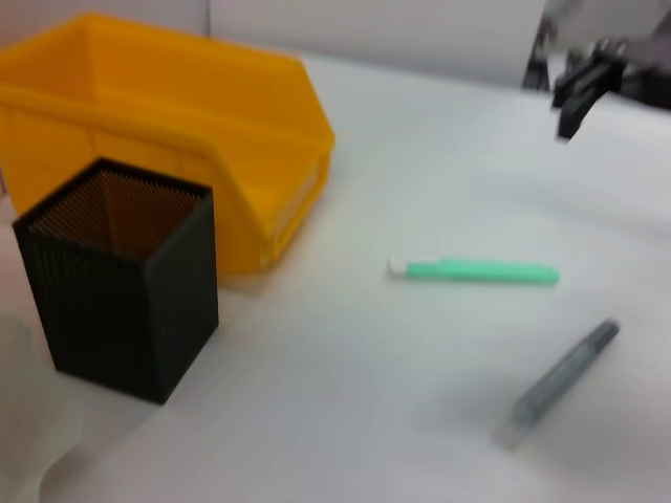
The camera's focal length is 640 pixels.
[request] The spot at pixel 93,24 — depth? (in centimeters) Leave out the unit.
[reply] 50.2
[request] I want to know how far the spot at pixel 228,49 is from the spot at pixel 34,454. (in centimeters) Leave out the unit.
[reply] 30.7
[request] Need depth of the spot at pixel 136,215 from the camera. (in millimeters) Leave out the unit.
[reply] 376
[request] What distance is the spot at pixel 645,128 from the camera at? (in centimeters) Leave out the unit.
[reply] 70.5
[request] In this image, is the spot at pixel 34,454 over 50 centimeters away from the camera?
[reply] no
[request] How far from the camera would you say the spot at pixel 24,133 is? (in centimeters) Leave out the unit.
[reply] 42.0
